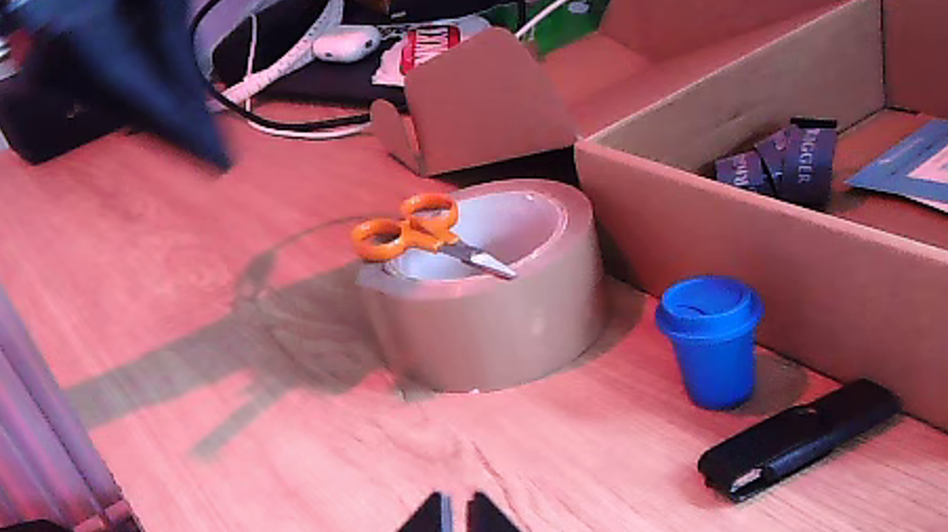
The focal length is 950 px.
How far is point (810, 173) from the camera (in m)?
0.441
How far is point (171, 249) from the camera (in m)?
0.642
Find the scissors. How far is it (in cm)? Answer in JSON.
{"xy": [427, 230], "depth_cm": 42.8}
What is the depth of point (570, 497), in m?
0.341
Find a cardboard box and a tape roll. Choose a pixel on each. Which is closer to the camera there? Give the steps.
Cardboard box: at (850, 190), depth ≈ 46.2 cm
Tape roll: at (482, 318), depth ≈ 38.5 cm
Compare the depths: 38.5 < 46.2
Answer: tape roll
